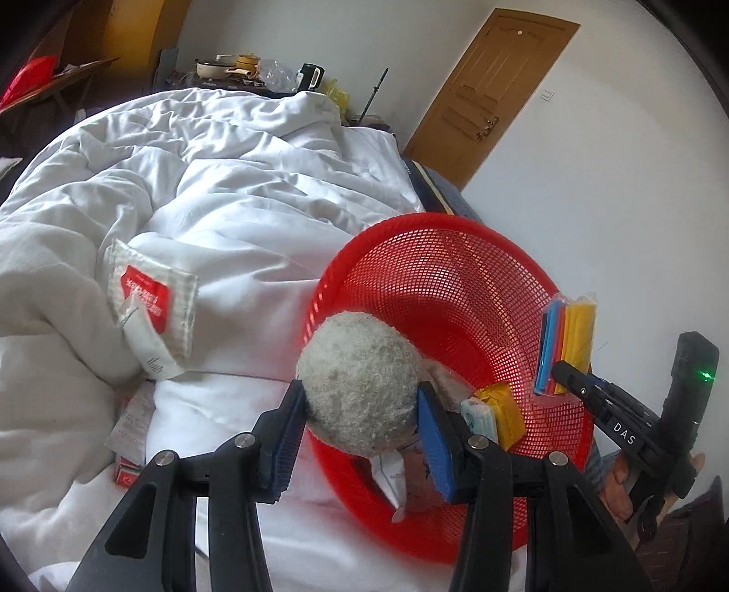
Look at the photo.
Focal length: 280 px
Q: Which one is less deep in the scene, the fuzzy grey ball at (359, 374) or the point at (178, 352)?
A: the fuzzy grey ball at (359, 374)
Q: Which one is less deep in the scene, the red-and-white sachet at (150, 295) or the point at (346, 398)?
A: the point at (346, 398)
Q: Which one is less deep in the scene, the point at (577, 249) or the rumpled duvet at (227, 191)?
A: the rumpled duvet at (227, 191)
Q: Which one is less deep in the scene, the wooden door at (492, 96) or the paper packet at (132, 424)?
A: the paper packet
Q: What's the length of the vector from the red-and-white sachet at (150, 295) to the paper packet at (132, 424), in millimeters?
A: 114 millimeters
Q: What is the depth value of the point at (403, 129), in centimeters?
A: 225.4 centimeters
